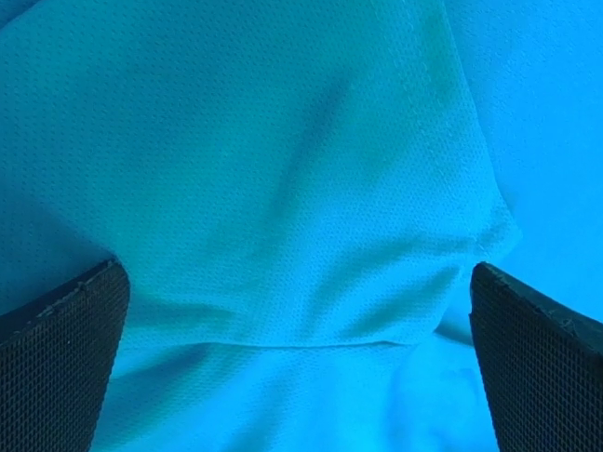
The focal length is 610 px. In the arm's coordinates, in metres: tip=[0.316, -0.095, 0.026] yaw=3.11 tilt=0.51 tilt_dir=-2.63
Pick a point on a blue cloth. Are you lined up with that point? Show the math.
Blue cloth: at (212, 68)
Spot straight below the gripper: (268, 236)
Offset right in the image ≈ -0.012 m
Offset up in the image ≈ 0.050 m
Image right, in the arm's axes = (cos(yaw), sin(yaw)) = (cos(3.11), sin(3.11)) = (-1.000, 0.032)
Image up, in the arm's axes = (-sin(yaw), cos(yaw)) = (-0.032, -1.000)
Move = offset right × image right + offset up × image up = -0.012 × (-1.000, 0.032) + 0.050 × (-0.032, -1.000) = (0.010, -0.050) m
Target = tip + move = (0.316, -0.095) + (0.010, -0.050) = (0.326, -0.145) m
Distance to move = √(0.010² + (-0.050)²) = 0.051 m
Lined up (within 0.02 m)? 0.051 ≥ 0.02, so no
